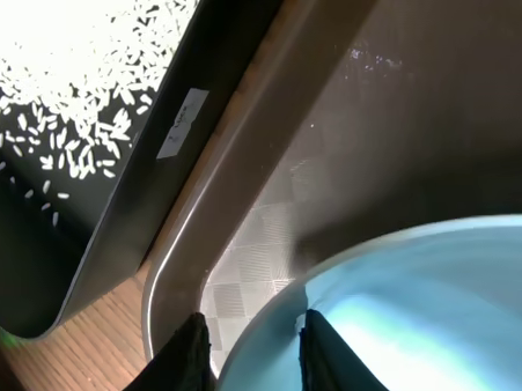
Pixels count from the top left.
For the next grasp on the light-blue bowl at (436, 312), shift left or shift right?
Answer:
right
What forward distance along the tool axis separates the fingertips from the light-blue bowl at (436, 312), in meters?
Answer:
roughly 0.009 meters
